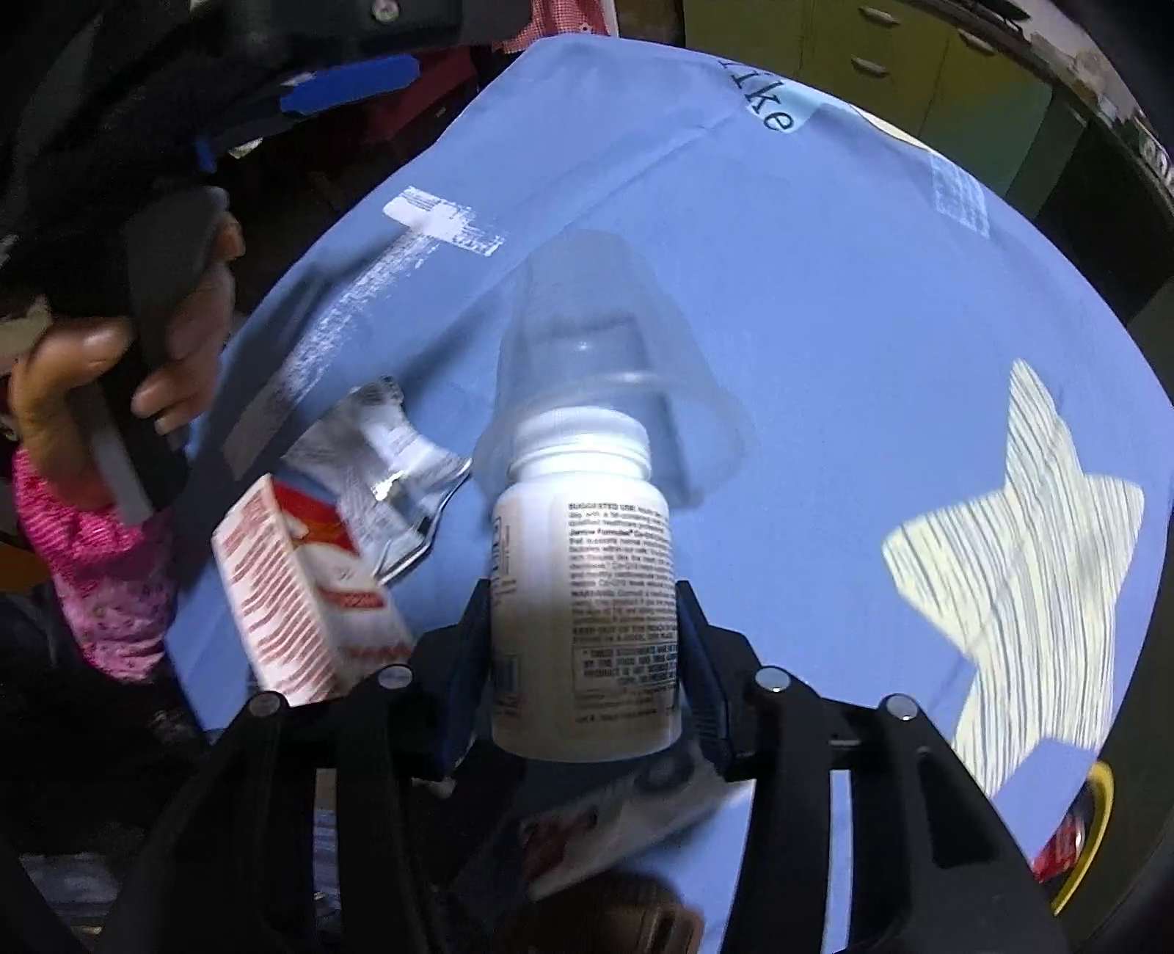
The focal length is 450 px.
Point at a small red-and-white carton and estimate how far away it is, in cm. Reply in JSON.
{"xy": [315, 621], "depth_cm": 11.3}
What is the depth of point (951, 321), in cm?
15.7
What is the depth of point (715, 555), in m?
0.151
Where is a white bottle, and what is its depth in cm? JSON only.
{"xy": [585, 604], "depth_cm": 9.5}
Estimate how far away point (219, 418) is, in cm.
22.0
